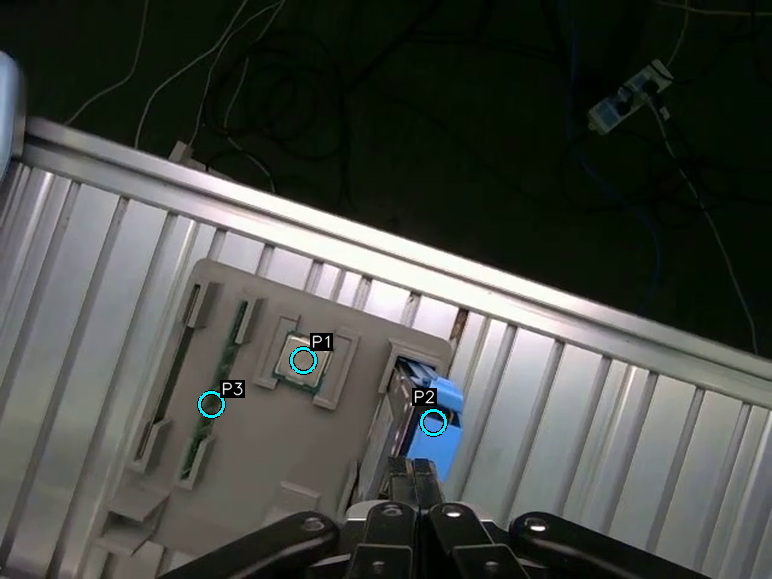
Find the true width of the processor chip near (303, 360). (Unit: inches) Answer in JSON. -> {"value_in": 1.3}
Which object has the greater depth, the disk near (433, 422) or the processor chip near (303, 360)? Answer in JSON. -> {"value": "processor chip"}
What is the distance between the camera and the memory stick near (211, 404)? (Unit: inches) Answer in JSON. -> {"value_in": 13.6}
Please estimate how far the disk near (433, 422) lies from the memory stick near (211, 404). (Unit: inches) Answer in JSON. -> {"value_in": 7.9}
